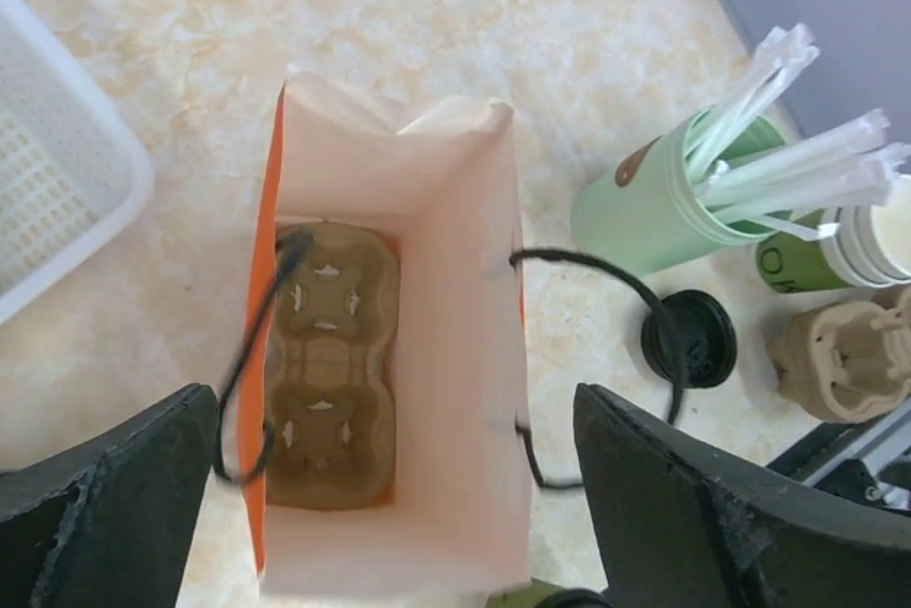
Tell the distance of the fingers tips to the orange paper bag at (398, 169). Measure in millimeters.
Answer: 213 millimeters, roughly.
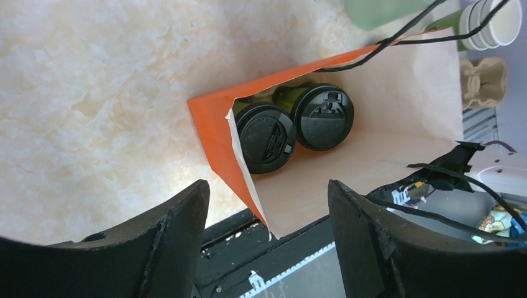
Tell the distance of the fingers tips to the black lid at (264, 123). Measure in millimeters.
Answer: 172 millimeters, roughly.
